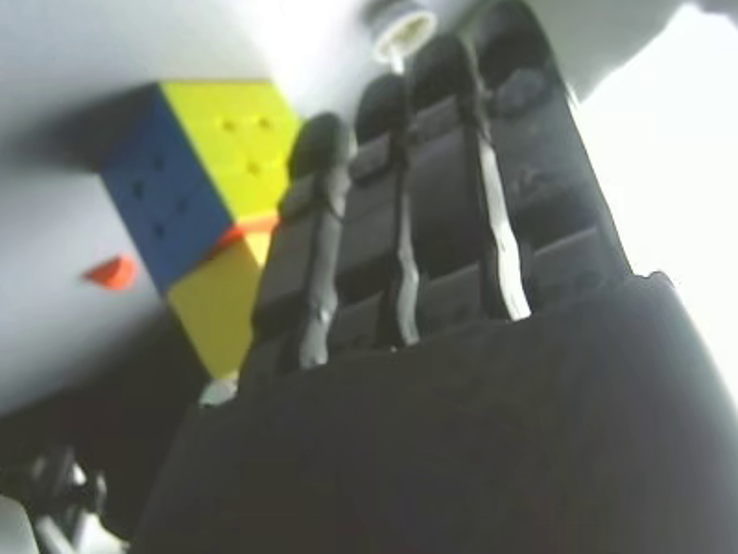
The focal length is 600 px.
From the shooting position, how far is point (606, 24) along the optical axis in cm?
43.9

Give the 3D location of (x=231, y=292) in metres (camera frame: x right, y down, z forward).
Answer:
(-0.075, 0.009, 0.329)

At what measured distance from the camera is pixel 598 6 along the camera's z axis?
43.6 centimetres

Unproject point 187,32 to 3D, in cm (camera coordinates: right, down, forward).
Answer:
(-9.0, -12.0, 29.2)

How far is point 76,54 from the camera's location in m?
0.262

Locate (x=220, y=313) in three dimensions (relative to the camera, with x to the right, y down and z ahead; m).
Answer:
(-0.082, 0.020, 0.331)

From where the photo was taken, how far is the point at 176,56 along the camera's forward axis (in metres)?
0.303

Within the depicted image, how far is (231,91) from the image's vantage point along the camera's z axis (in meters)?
0.346

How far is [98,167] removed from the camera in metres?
0.353

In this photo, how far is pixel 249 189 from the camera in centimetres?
31.3

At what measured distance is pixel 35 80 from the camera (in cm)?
26.2

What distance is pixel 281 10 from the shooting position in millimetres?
318
